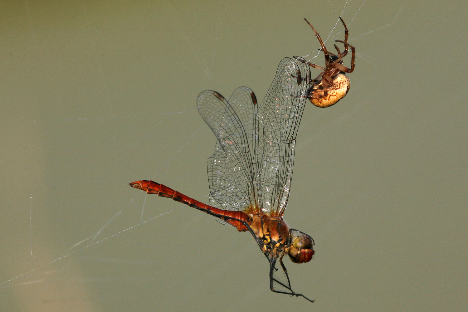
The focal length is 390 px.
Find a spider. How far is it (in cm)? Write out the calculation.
Pixel: (330, 73)
Edge pixels: (324, 106), (340, 17)
Span in the image = √((340 − 324)² + (106 − 17)²) = 90 px
Physical span ≈ 1.7 cm
Distance = focal length × physical span ÷ span in the image = 390 × 1.7 ÷ 90 = 7.4 cm
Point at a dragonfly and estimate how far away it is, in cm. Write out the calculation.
Pixel: (255, 166)
Edge pixels: (274, 291), (279, 63)
Span in the image = √((279 − 274)² + (291 − 63)²) = 228 px
Physical span ≈ 4.1 cm
Distance = focal length × physical span ÷ span in the image = 390 × 4.1 ÷ 228 = 7.0 cm
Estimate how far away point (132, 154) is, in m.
0.088
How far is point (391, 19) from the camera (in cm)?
9.8
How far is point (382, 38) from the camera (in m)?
0.099
